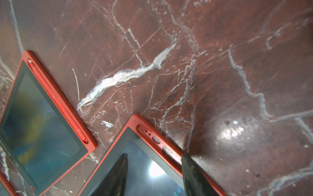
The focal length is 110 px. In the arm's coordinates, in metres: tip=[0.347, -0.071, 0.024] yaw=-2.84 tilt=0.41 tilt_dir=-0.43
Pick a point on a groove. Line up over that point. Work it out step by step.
Groove: pixel (156, 140)
Spot straight below the gripper: (157, 151)
Error right in the picture: about -0.002 m
Error up in the picture: about 0.010 m
Picture right, in the arm's axes = (cos(yaw), sin(yaw)) = (cos(-2.84), sin(-2.84)) = (-0.955, -0.297)
Picture up, in the arm's axes = (-sin(yaw), cos(yaw)) = (0.297, -0.955)
Move = error right * picture right + error up * picture up = -0.002 * (-0.955, -0.297) + 0.010 * (0.297, -0.955) = (0.005, -0.009) m
Goal = tip + move = (0.347, -0.071) + (0.005, -0.009) = (0.352, -0.080) m
Distance to move = sqrt(0.005^2 + (-0.009)^2) = 0.010 m
Lined up before the move (within 0.02 m)? 0.010 < 0.02, so yes
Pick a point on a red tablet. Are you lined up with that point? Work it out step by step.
Red tablet: pixel (145, 176)
Spot straight below the gripper: (157, 151)
Error right in the picture: about -0.013 m
Error up in the picture: about -0.033 m
Picture right, in the arm's axes = (cos(yaw), sin(yaw)) = (cos(-2.84), sin(-2.84)) = (-0.955, -0.297)
Picture up, in the arm's axes = (-sin(yaw), cos(yaw)) = (0.297, -0.955)
Move = error right * picture right + error up * picture up = -0.013 * (-0.955, -0.297) + (-0.033) * (0.297, -0.955) = (0.003, 0.035) m
Goal = tip + move = (0.347, -0.071) + (0.003, 0.035) = (0.350, -0.036) m
Distance to move = sqrt(0.003^2 + 0.035^2) = 0.035 m
Lined up (within 0.02 m)? 0.035 >= 0.02, so no
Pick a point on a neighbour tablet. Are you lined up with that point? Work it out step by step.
Neighbour tablet: pixel (42, 127)
Spot straight below the gripper: (157, 151)
Error right in the picture: about -0.175 m
Error up in the picture: about -0.005 m (as if seen from straight overhead; perspective puts the point's pixel above the landing spot)
Picture right, in the arm's axes = (cos(yaw), sin(yaw)) = (cos(-2.84), sin(-2.84)) = (-0.955, -0.297)
Picture up, in the arm's axes = (-sin(yaw), cos(yaw)) = (0.297, -0.955)
Move = error right * picture right + error up * picture up = -0.175 * (-0.955, -0.297) + (-0.005) * (0.297, -0.955) = (0.166, 0.057) m
Goal = tip + move = (0.347, -0.071) + (0.166, 0.057) = (0.513, -0.014) m
Distance to move = sqrt(0.166^2 + 0.057^2) = 0.176 m
Lined up (within 0.02 m)? 0.176 >= 0.02, so no
